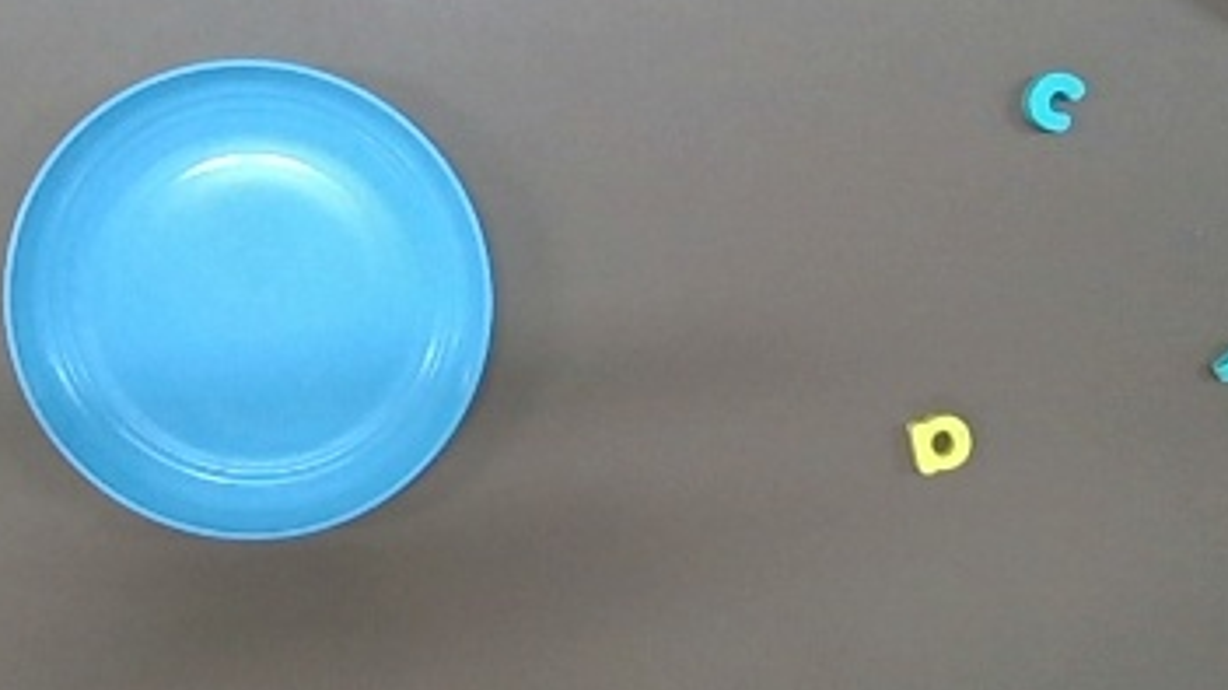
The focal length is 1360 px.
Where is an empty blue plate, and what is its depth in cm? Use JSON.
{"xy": [250, 302], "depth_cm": 57.1}
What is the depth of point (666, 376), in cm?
58.8
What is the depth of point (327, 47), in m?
0.564
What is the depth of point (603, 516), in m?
0.595
